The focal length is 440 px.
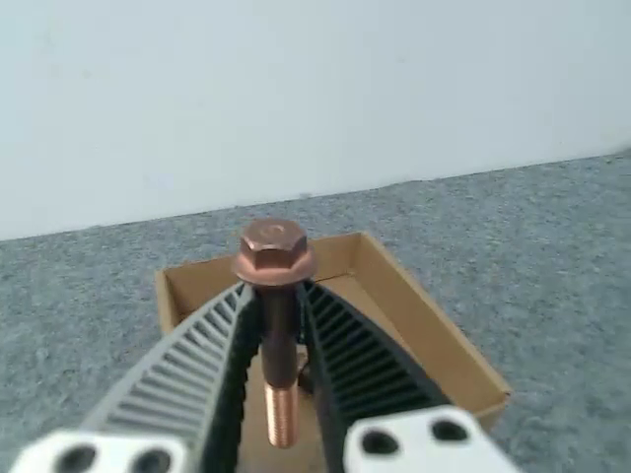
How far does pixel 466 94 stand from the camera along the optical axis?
0.571 m

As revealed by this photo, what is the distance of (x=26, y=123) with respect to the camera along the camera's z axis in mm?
422

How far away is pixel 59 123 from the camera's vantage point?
43.2cm

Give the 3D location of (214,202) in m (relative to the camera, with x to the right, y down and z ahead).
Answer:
(-0.123, -0.046, 0.544)

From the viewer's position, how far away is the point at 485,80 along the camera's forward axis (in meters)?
0.568

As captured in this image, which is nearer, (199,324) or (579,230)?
(199,324)

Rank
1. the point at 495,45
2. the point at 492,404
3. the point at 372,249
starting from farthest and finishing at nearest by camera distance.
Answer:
the point at 495,45
the point at 372,249
the point at 492,404

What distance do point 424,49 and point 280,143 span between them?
0.652ft

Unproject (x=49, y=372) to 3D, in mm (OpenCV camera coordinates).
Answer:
(-196, 98, 330)

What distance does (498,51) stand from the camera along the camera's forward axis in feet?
1.802

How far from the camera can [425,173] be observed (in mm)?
628

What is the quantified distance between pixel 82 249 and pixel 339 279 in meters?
0.277

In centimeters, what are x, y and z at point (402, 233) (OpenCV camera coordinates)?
(10.6, -0.9, 53.4)

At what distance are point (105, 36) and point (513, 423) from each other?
0.465 m

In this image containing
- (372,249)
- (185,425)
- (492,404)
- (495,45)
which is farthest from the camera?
(495,45)

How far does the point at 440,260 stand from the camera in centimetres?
48.8

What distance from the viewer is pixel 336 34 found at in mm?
476

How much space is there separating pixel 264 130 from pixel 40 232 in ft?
0.889

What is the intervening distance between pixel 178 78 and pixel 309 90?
0.141 metres

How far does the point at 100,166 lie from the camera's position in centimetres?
46.9

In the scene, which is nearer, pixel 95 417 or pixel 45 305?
pixel 95 417

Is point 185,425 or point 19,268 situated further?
point 19,268

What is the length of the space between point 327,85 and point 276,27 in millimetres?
86
